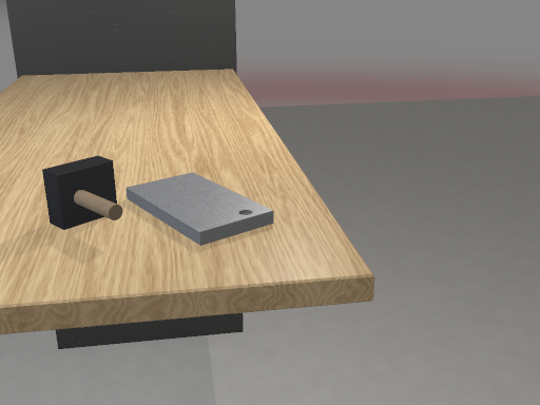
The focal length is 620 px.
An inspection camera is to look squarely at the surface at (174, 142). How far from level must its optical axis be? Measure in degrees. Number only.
90

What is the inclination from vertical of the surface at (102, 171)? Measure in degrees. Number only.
0

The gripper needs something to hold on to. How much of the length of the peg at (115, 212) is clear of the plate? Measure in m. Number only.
0.069

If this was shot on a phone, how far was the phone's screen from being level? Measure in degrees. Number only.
69

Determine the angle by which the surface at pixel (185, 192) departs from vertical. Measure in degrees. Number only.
90

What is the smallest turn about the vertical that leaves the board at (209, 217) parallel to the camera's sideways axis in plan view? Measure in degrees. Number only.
53

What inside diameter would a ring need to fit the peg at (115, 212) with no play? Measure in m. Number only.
0.018

